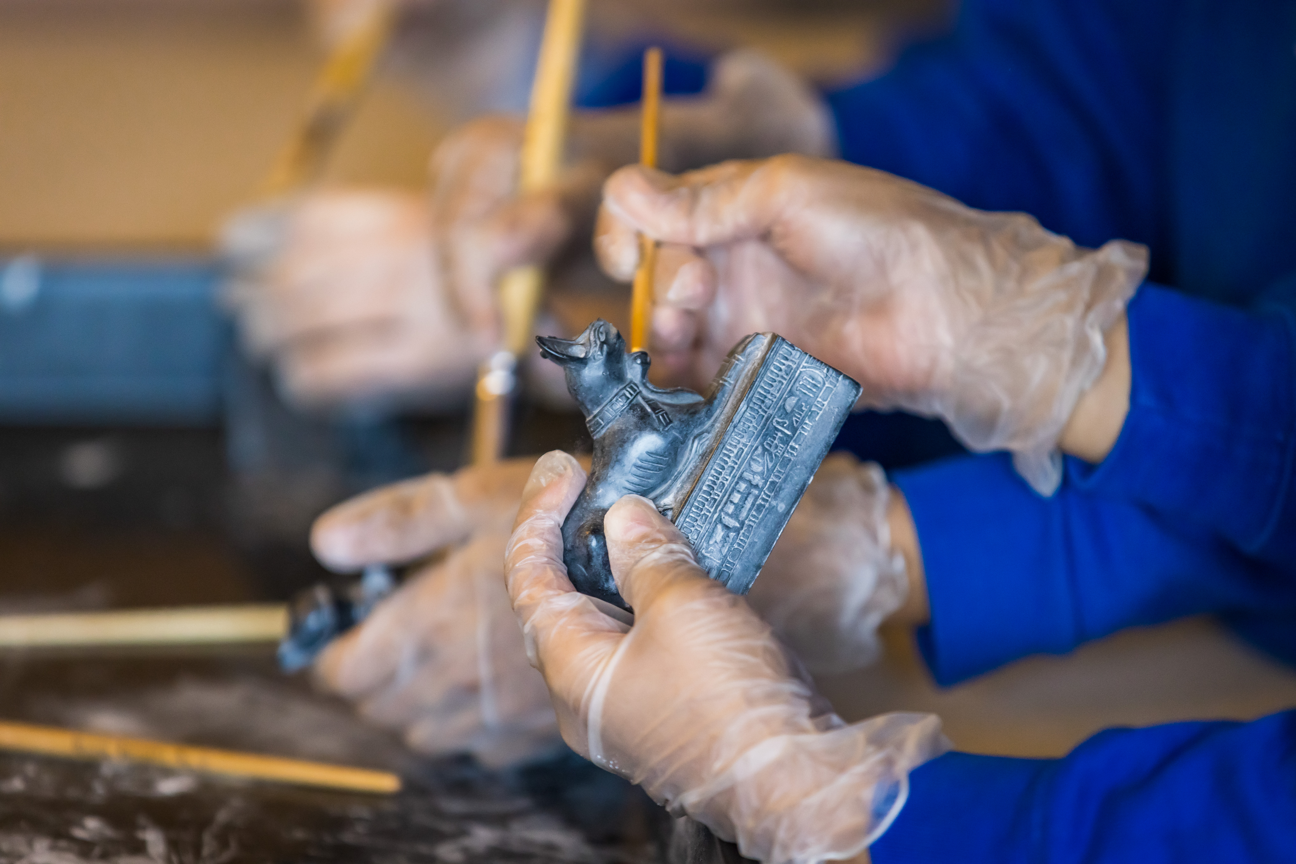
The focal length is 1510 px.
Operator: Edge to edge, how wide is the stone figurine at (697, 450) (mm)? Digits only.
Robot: 78
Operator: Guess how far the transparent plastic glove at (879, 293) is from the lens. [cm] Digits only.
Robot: 51.7
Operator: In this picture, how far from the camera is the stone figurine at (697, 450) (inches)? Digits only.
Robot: 17.2
